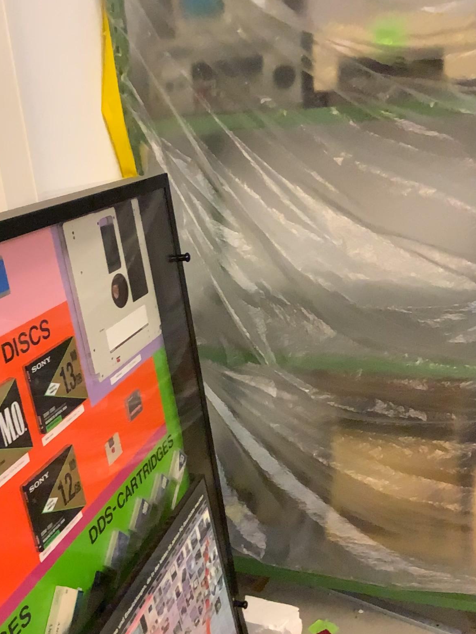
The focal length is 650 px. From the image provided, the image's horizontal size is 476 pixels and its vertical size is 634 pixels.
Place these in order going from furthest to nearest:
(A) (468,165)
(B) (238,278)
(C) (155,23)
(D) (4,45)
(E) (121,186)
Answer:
1. (B) (238,278)
2. (C) (155,23)
3. (A) (468,165)
4. (E) (121,186)
5. (D) (4,45)

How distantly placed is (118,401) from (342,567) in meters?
1.00

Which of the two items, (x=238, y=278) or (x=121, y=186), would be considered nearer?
(x=121, y=186)

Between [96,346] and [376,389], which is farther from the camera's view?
[376,389]

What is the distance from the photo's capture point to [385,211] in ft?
5.22

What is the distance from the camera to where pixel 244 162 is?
169cm

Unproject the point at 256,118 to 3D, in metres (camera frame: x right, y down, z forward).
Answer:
(0.05, -0.50, 1.66)

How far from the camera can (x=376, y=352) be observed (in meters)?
1.78

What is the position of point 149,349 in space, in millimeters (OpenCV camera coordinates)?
(-222, 81, 1622)

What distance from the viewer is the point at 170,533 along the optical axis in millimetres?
1445

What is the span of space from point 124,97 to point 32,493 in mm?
1056

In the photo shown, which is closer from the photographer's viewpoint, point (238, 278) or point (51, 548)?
point (51, 548)

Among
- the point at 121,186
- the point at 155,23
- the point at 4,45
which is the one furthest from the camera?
the point at 155,23

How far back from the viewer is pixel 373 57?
159cm

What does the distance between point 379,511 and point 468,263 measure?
742 millimetres

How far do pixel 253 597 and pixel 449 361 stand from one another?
1.02 metres

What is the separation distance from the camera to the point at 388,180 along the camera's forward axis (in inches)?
59.9

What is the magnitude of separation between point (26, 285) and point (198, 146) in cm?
71

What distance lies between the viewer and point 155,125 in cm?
174

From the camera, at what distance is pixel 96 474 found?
54.5 inches

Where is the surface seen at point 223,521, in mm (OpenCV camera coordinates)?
(-43, 576, 1832)

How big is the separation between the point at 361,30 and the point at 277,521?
4.71 feet

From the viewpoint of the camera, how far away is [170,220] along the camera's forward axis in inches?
64.2
